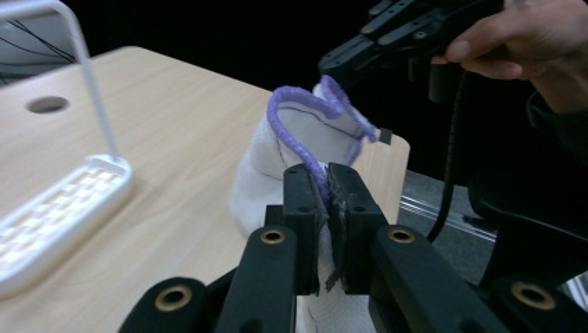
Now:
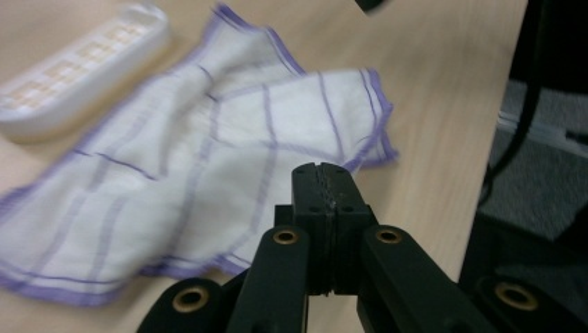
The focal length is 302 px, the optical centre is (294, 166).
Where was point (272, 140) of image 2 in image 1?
hidden
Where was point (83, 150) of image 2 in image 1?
[46, 306]
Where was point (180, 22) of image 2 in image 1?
[140, 164]
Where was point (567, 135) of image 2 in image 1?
[464, 218]
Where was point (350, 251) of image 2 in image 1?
on the gripper
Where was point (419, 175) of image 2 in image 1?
hidden
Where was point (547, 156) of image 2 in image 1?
[452, 237]
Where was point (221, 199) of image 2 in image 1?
out of view
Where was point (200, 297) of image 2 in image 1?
on the gripper
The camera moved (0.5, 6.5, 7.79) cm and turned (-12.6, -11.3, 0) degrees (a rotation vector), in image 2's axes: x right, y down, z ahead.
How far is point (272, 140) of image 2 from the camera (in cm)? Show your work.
Match in image 1: hidden, so can't triangulate
Estimated depth: about 22.2 cm
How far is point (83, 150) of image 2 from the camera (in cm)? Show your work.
Match in image 1: (46, 306)
Lens distortion: small
Corrected for the turn = (46, 306) rotated by (12.6, 11.3, 0) degrees = (145, 220)
Disparity in y = 220 - 150 = 70 px
Pixels from centre = 220 - 166 = 54 px
Depth = (focal length * move down - pixels from centre * move ahead) / disparity = (302 * 6.5 - 54 * 7.79) / 70 = (1963 - 420.66) / 70 = 1542.34 / 70 = 22.0 cm
